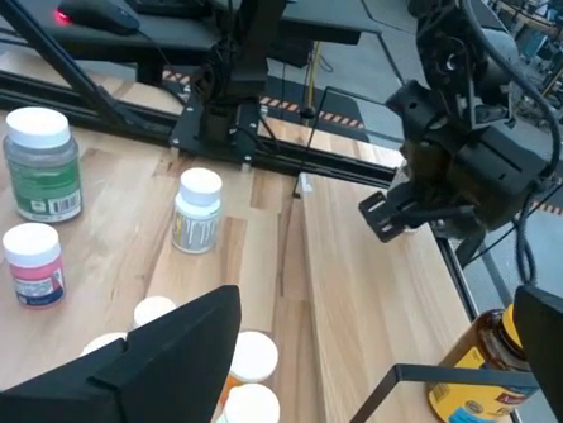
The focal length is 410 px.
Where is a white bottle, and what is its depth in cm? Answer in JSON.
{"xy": [196, 217], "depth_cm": 45.8}
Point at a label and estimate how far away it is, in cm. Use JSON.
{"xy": [47, 190], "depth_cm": 42.5}
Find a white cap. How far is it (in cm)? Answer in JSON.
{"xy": [38, 124], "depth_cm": 39.8}
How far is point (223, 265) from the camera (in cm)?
49.6
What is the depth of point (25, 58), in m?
0.660
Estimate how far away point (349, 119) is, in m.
2.950
